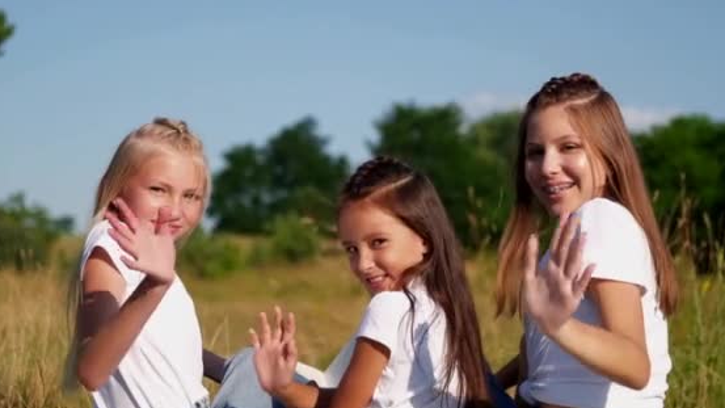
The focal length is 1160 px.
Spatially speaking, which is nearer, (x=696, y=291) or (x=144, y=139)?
(x=144, y=139)

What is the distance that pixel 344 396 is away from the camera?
3.08m

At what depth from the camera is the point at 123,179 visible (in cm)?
321

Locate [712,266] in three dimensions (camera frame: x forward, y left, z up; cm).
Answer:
(663, -199, -36)

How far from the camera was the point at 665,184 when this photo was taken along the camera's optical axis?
16.0 metres

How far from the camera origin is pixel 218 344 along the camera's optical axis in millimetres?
6408

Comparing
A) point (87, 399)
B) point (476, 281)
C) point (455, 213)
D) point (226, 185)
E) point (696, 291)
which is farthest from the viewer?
point (226, 185)

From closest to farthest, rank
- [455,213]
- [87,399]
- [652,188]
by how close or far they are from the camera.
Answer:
[87,399] < [652,188] < [455,213]

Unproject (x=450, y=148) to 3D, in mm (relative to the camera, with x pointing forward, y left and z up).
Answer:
(33838, -2559, 1604)

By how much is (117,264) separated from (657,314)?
142 centimetres

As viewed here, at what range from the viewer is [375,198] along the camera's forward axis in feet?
10.6

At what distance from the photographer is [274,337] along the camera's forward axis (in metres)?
2.98

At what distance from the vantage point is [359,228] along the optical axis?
3233mm

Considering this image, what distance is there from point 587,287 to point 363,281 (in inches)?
27.0

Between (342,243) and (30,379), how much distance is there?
1.83 metres

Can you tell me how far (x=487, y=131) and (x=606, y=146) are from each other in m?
53.2

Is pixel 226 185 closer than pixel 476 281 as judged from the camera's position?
No

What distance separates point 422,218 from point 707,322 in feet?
10.1

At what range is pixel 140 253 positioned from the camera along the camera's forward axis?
2.66 meters

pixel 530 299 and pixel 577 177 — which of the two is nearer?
pixel 530 299

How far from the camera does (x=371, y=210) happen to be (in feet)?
10.6

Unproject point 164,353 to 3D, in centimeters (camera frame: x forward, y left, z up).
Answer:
(318, 54, -41)

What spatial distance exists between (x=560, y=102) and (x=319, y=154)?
4420 centimetres
